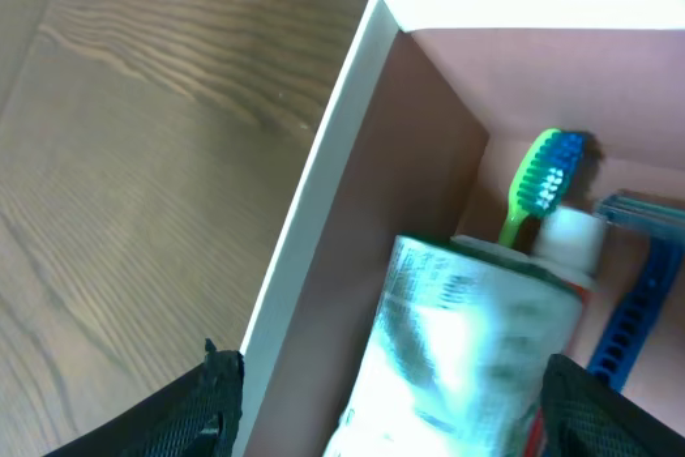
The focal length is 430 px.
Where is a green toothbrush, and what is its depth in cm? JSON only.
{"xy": [555, 154], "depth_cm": 13.4}
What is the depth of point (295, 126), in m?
0.239
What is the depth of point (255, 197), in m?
0.245
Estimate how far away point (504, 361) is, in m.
0.110
